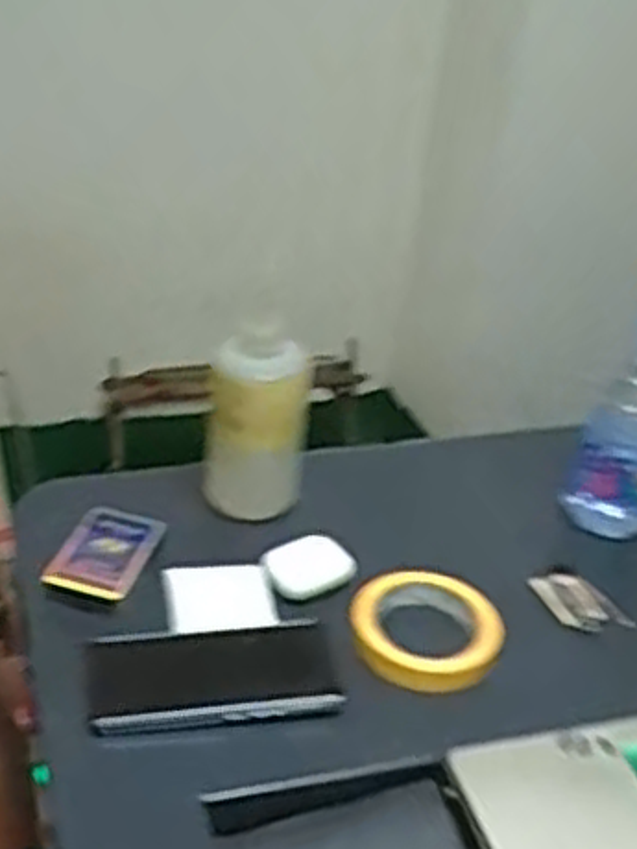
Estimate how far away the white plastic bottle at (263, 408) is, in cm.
90.4
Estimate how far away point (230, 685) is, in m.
0.787
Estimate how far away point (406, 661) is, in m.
0.816
